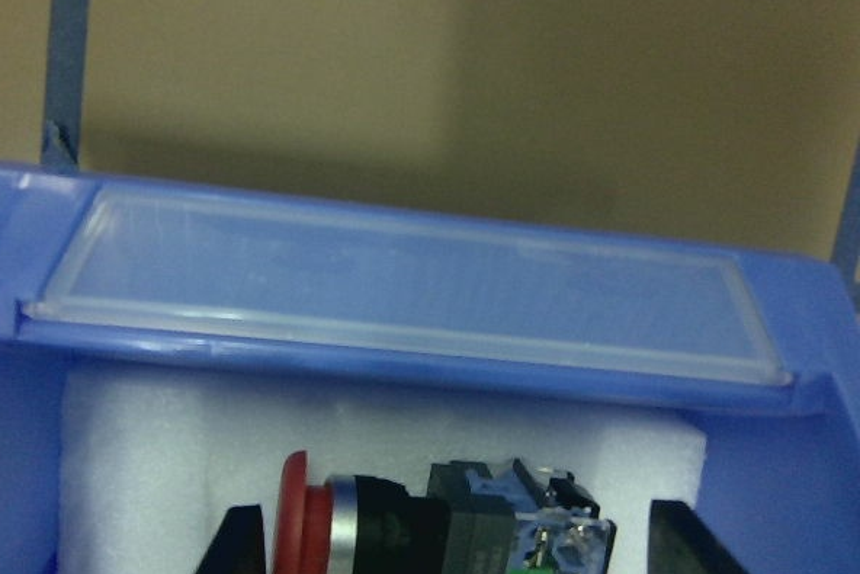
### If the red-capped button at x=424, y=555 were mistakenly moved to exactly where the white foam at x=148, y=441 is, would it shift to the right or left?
left

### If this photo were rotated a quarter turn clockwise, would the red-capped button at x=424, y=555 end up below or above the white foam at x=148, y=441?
below

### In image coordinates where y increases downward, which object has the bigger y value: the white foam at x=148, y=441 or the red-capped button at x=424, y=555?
the red-capped button

